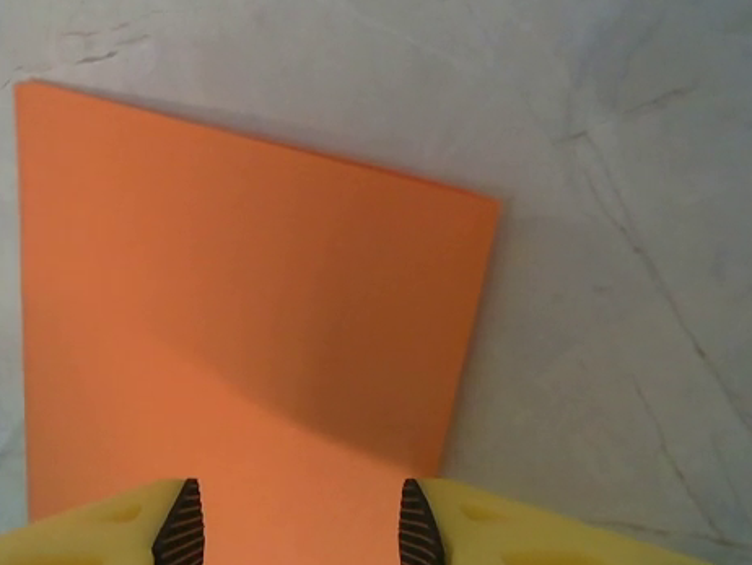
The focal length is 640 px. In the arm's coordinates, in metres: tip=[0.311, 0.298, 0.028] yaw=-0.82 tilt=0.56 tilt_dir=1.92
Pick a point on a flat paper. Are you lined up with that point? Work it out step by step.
Flat paper: pixel (233, 316)
Spot straight below the gripper: (348, 459)
Offset right in the picture ~ -0.022 m
Offset up in the picture ~ 0.022 m
Picture right, in the arm's axes = (cos(yaw), sin(yaw)) = (cos(-0.82), sin(-0.82)) = (0.682, -0.731)
Picture up, in the arm's axes = (-sin(yaw), cos(yaw)) = (0.731, 0.682)
Move = offset right * picture right + offset up * picture up = -0.022 * (0.682, -0.731) + 0.022 * (0.731, 0.682) = (0.001, 0.031) m
Target = tip + move = (0.311, 0.298) + (0.001, 0.031) = (0.312, 0.329) m
Length of the move = sqrt(0.001**2 + 0.031**2) = 0.031 m
Lined up (within 0.02 m)? 0.031 >= 0.02, so no
